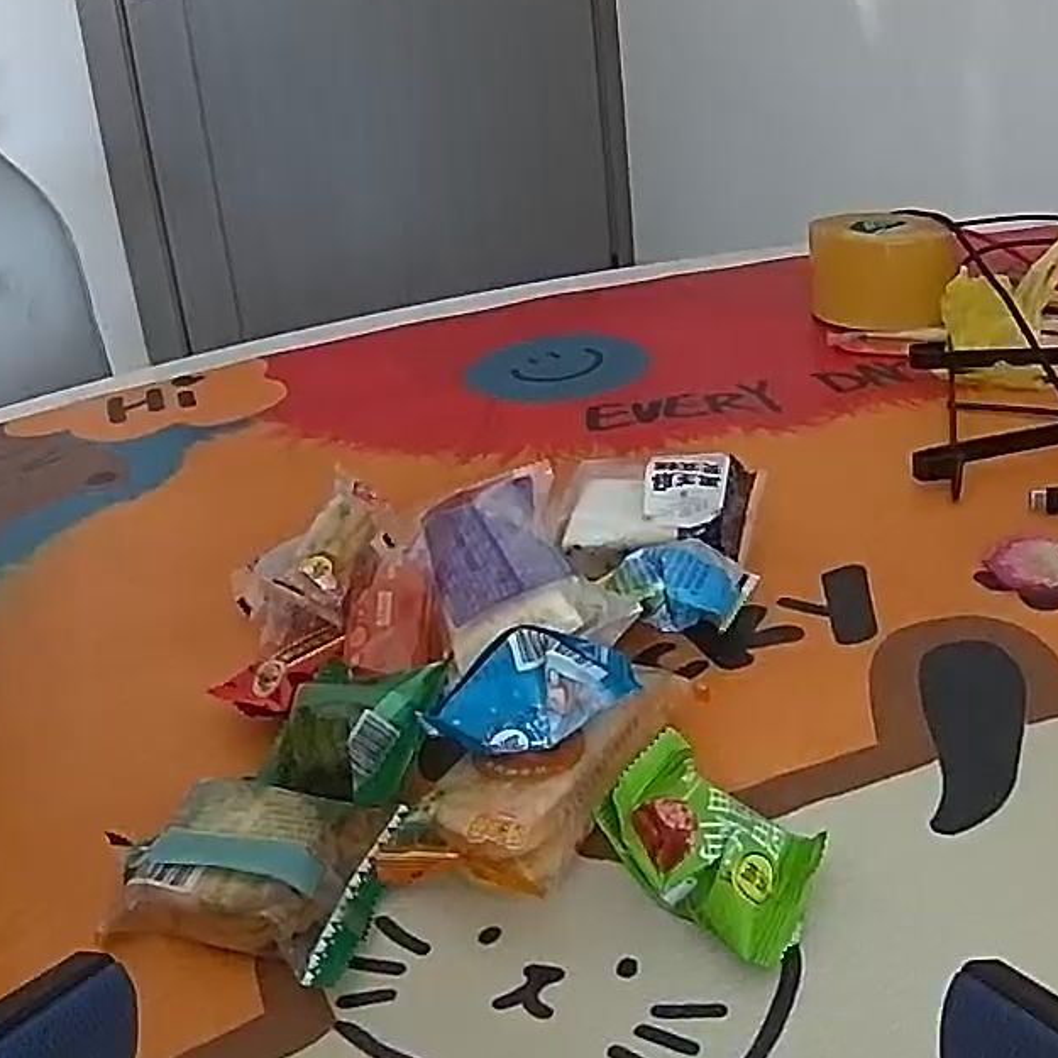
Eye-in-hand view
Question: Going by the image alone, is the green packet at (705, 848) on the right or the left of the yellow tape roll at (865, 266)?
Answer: left

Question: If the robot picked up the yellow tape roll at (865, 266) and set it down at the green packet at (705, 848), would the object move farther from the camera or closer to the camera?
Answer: closer

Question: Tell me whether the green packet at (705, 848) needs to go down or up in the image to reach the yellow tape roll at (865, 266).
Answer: up

